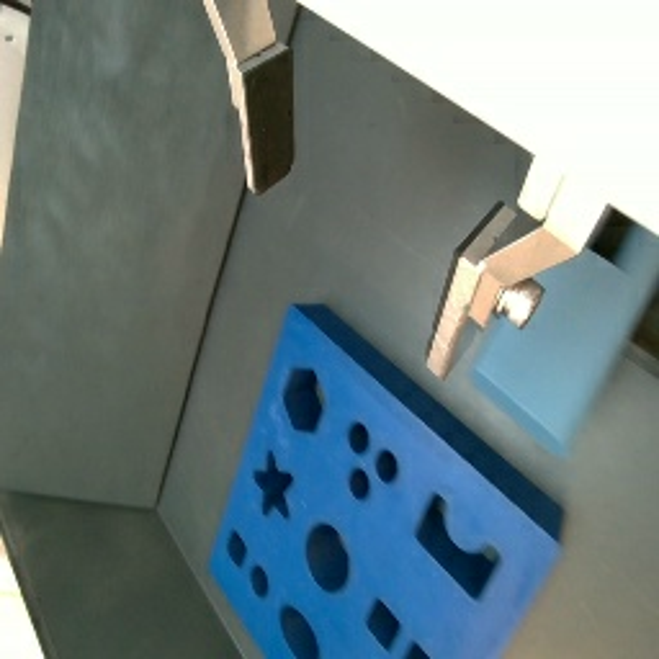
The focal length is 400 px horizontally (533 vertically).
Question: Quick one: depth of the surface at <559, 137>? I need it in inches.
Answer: 2.6 in

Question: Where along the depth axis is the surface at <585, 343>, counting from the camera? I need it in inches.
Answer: 7.7 in

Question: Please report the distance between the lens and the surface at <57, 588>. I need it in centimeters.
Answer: 44.1 cm

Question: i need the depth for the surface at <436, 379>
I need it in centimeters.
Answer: 32.4 cm

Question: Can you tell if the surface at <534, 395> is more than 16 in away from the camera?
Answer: no

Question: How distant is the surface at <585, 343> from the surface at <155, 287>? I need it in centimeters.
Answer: 39.7 cm

